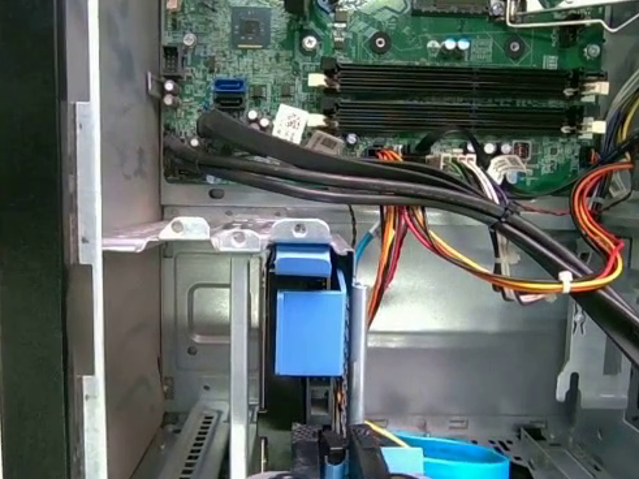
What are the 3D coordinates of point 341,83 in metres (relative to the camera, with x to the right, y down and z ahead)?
(0.012, -0.084, 0.280)

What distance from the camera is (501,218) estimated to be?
0.766ft

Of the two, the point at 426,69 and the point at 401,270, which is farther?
the point at 401,270

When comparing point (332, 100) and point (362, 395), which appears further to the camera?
point (332, 100)

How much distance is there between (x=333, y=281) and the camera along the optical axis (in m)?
0.16

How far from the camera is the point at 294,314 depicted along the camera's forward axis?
6.06 inches

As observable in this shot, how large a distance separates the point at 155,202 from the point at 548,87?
8.84 inches

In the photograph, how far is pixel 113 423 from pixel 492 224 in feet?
0.61

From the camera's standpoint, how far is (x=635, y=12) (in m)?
0.27

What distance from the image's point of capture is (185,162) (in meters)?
0.25

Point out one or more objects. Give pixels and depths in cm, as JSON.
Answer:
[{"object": "disk", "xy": [309, 322], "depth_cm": 15.4}, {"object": "metal drive cage", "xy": [211, 238], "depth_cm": 15.1}]

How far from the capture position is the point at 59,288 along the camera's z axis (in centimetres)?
13.4

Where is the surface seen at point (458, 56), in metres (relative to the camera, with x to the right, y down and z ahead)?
(0.077, -0.101, 0.287)

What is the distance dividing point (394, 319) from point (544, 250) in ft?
0.37

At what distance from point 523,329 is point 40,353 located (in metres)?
0.28

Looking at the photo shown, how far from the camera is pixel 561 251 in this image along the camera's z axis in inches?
8.84

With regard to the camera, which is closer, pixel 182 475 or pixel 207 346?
pixel 182 475

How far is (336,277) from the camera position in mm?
162
